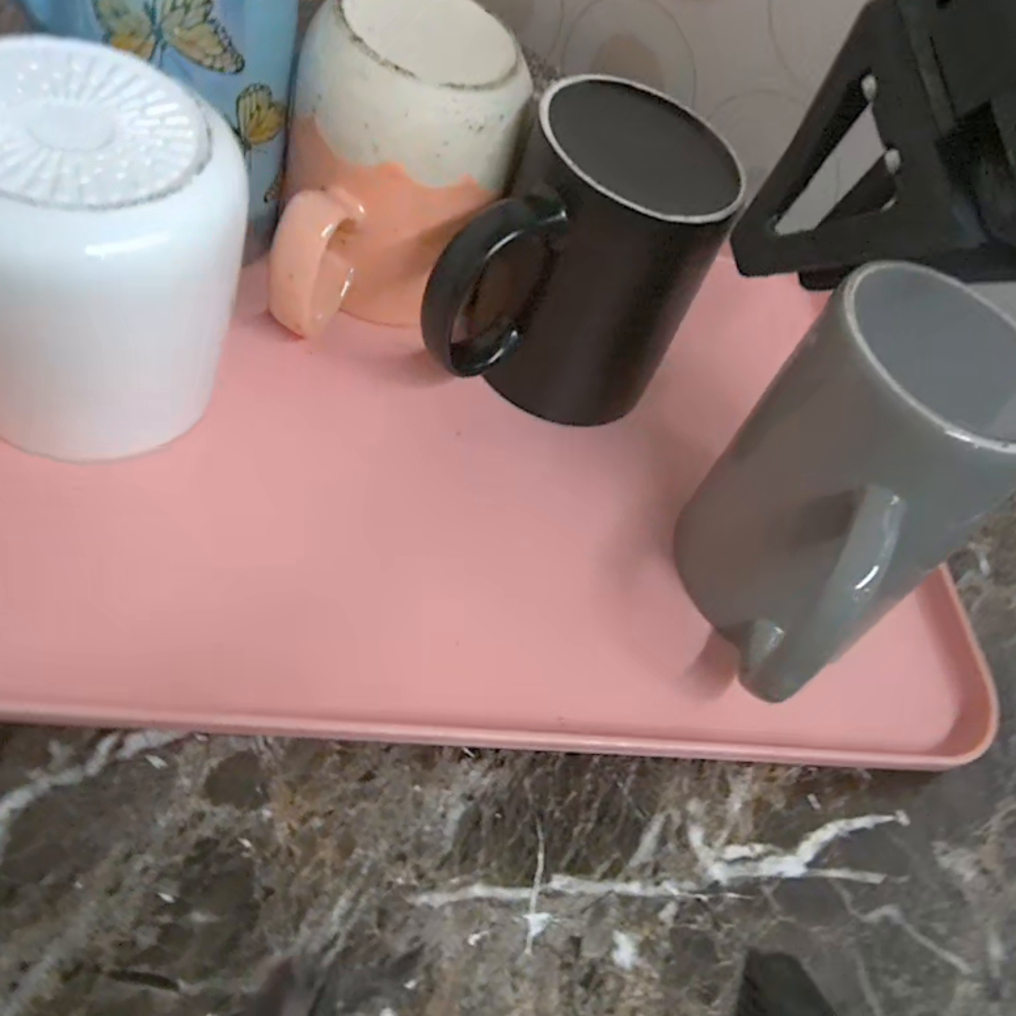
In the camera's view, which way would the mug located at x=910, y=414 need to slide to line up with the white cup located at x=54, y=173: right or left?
left

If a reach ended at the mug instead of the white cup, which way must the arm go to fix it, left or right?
left

